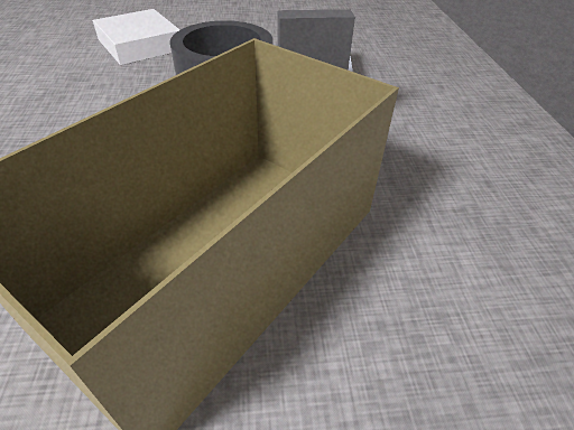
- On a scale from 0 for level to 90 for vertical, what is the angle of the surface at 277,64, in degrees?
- 90 degrees
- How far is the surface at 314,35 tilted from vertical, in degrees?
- 0 degrees
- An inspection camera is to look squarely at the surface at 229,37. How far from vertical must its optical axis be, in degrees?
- 90 degrees
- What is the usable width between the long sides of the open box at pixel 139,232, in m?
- 0.10 meters
